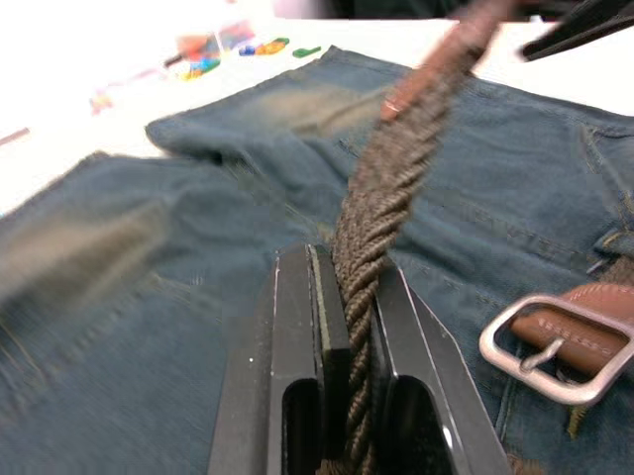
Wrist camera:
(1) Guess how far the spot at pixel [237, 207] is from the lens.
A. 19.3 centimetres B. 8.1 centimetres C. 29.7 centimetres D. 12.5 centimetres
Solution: C.
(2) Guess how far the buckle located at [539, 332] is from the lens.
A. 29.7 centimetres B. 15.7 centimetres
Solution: B.
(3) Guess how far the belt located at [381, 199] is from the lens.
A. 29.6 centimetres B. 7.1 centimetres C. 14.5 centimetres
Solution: B.
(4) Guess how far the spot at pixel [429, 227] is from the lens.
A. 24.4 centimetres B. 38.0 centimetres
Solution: A.
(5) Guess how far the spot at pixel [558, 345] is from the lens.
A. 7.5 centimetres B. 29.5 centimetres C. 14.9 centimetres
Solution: C.
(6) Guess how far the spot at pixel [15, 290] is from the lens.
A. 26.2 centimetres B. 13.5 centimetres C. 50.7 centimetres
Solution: A.
